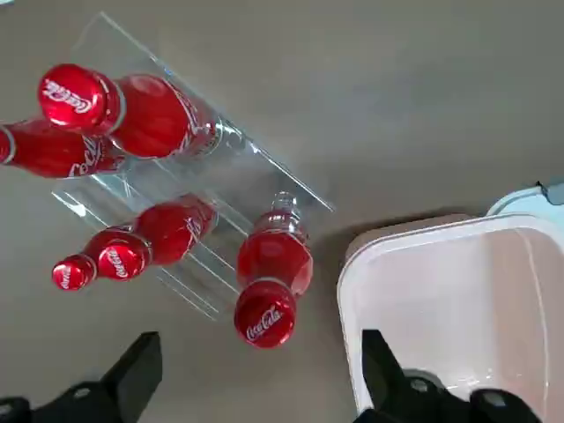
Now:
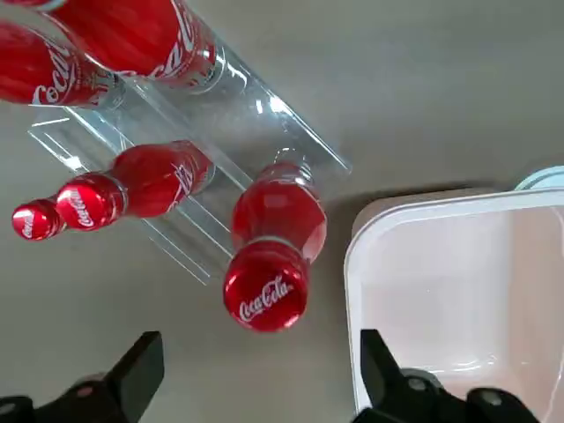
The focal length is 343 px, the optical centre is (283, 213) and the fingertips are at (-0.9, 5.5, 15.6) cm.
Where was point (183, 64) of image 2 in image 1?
[191, 144]
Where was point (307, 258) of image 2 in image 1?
[296, 292]
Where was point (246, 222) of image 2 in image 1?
[248, 266]
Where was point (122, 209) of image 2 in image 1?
[149, 260]
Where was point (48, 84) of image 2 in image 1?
[80, 161]
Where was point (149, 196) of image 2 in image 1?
[167, 247]
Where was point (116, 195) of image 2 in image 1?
[144, 250]
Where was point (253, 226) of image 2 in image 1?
[253, 269]
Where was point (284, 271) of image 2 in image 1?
[277, 303]
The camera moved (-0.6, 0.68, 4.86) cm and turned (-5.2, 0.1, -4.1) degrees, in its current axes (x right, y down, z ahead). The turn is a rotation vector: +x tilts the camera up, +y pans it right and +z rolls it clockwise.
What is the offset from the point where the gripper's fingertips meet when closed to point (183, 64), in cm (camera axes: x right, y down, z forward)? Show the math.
Match in image 1: (191, 144)
Lens distortion: small
Corrected for the turn = (191, 144) rotated by (5.2, -0.1, 4.1) degrees = (195, 104)
Shift in y = 104 - 64 = 40 px
Pixels from centre = 104 - 213 = -109 px
Depth = (focal length · move down - pixels from centre · move ahead) / shift = (343 · 0.68 - (-109) · 4.86) / 40 = (233.24 - (-529.74)) / 40 = 762.98 / 40 = 19.1 cm
Right of the camera = (x - centre x) · depth / focal length = (183 - 283) · 19.1 / 343 = -5.6 cm
Down from the camera = (y - centre y) · depth / focal length = (64 - 213) · 19.1 / 343 = -8.3 cm
From the fingertips = (right, down, depth) - fingertips = (-5.6, -8.3, 19.1) - (-0.9, 5.5, 15.6) = (-4.7, -13.8, 3.5) cm
Is that point where the fingertips would close? no
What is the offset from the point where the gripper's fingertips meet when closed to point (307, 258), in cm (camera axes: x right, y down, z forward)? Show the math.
Match in image 1: (296, 292)
Lens distortion: small
Corrected for the turn = (296, 292) rotated by (5.2, -0.1, 4.1) degrees = (291, 261)
Shift in x = 291 - 307 = -16 px
Pixels from centre = 291 - 283 = 8 px
Depth = (focal length · move right - pixels from centre · move ahead) / shift = (343 · (-0.6) - 8 · 4.86) / (-16) = (-205.8 - 38.88) / (-16) = -244.68 / (-16) = 15.3 cm
Right of the camera = (x - centre x) · depth / focal length = (307 - 283) · 15.3 / 343 = 1.1 cm
Down from the camera = (y - centre y) · depth / focal length = (258 - 213) · 15.3 / 343 = 2.0 cm
From the fingertips = (right, down, depth) - fingertips = (1.1, 2.0, 15.3) - (-0.9, 5.5, 15.6) = (2.0, -3.5, -0.3) cm
Is that point where the fingertips would close? no
